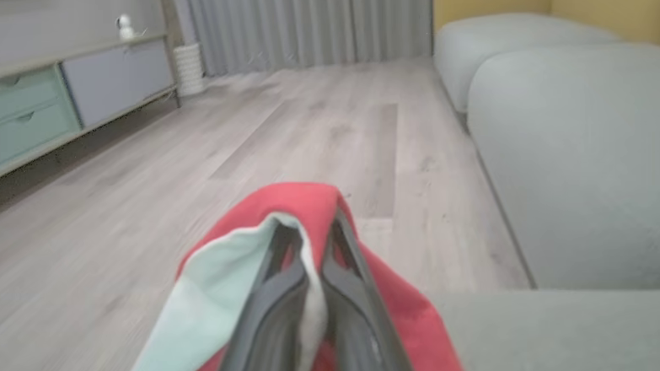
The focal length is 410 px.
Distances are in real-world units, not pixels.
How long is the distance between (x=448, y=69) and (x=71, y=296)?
1.677 metres

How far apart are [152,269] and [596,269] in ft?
3.222

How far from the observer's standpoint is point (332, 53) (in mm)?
3515

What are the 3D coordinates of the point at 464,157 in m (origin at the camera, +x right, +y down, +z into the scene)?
(0.485, -0.102, 1.511)

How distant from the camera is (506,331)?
31.1 cm

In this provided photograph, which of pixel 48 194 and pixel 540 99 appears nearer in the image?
pixel 540 99

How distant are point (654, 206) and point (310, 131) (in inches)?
61.82

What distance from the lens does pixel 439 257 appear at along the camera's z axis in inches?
39.35

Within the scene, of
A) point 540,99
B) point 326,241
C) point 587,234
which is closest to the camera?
point 326,241

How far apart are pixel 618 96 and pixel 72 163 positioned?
217.8 cm

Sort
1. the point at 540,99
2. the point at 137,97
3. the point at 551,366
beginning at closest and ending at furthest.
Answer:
the point at 551,366, the point at 540,99, the point at 137,97

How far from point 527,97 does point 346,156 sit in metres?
0.798

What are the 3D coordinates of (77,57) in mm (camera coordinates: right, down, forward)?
(-1170, -595, 1845)

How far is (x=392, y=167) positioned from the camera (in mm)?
1497

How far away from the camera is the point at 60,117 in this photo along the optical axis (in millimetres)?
1770

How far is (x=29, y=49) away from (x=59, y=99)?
449mm

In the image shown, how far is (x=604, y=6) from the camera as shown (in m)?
1.690

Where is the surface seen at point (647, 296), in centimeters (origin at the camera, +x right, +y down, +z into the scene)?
(25.4, 8.9, 33.3)

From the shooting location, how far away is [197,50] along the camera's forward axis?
298.4cm

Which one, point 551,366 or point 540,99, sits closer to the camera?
point 551,366

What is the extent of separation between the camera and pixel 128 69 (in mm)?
2218

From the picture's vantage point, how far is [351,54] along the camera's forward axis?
350.2 cm
